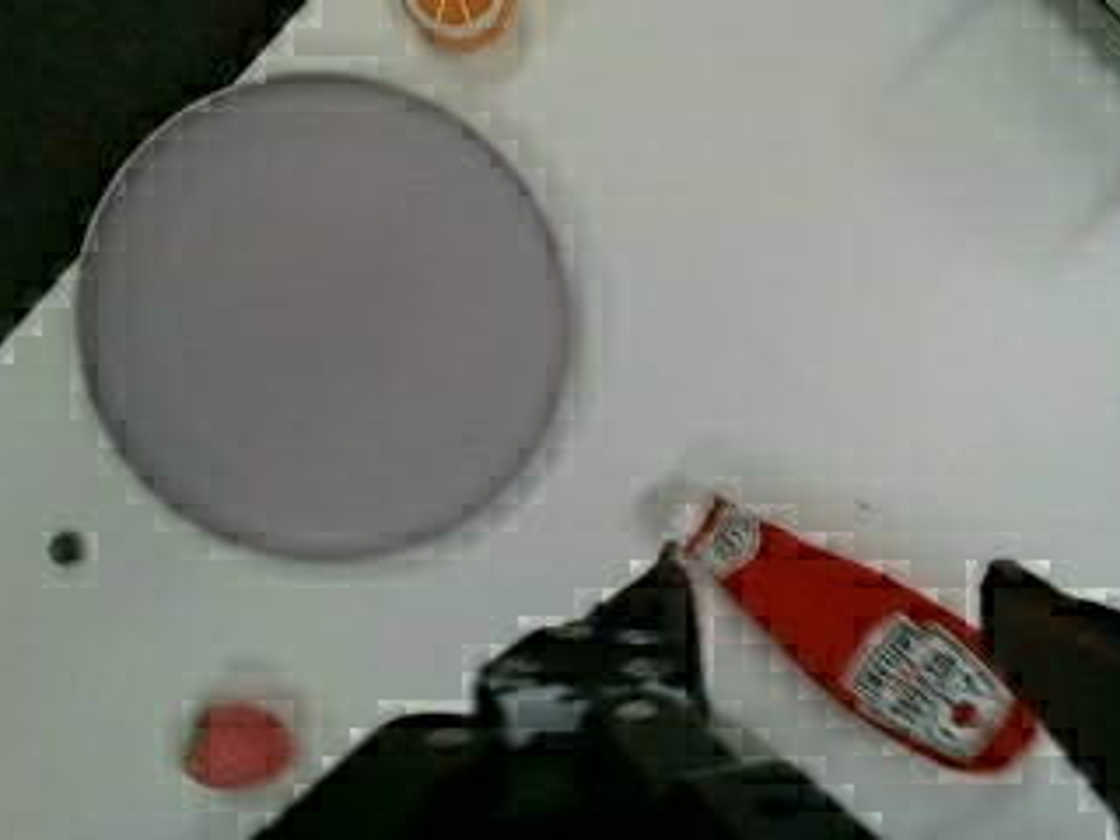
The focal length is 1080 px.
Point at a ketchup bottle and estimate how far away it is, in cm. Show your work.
Pixel: (855, 638)
Opposite edges: (694, 532), (1029, 742)
Size in the image = √((1029 - 694)² + (742 - 532)²) = 395 px
Physical size ≈ 19.4 cm
Depth = focal length × physical size / size in the image = 1080 × 19.4 / 395 = 53.0 cm
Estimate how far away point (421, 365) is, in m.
0.550
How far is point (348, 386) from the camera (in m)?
0.548
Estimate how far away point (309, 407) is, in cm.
54.7
